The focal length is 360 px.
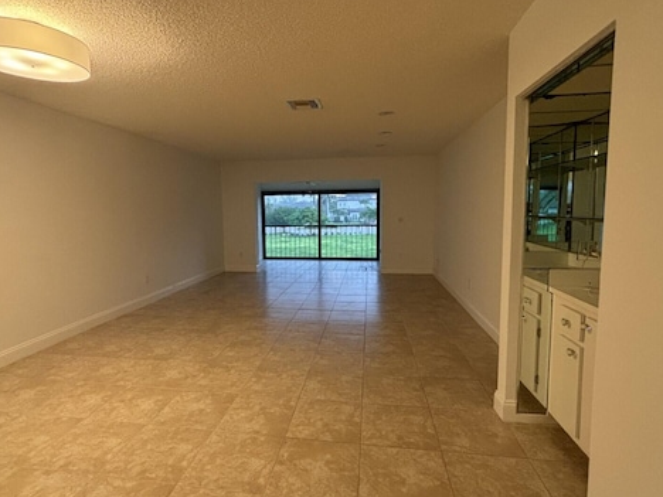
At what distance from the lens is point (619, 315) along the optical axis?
47.8 inches

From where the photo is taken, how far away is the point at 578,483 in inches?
70.9

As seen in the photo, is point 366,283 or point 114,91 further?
point 366,283

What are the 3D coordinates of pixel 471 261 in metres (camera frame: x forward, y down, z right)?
(4.53, 0.15, 1.72)

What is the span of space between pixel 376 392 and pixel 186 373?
1533mm

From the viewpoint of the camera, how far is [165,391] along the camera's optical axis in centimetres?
257

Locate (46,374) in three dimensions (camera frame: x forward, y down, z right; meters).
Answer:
(2.79, 1.02, -2.33)

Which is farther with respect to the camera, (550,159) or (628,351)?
(550,159)

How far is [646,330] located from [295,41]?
83.4 inches

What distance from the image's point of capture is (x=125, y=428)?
6.98 feet

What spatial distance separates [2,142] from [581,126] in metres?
4.78

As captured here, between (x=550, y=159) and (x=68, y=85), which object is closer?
(x=68, y=85)

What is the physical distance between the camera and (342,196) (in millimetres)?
8980

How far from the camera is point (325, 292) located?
566cm

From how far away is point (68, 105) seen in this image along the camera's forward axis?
3.27 meters

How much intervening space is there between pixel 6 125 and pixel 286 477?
3.56 metres

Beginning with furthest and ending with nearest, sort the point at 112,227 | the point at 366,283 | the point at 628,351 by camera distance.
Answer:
the point at 366,283, the point at 112,227, the point at 628,351

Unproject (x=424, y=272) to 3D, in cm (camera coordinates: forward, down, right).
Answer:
(721, 47, 182)

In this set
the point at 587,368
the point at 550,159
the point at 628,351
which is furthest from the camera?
the point at 550,159

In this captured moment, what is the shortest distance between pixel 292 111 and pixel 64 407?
10.2ft

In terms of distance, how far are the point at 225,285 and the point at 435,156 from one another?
4.61 metres

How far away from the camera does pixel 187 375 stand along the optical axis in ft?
9.26

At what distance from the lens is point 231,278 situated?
6.81 metres
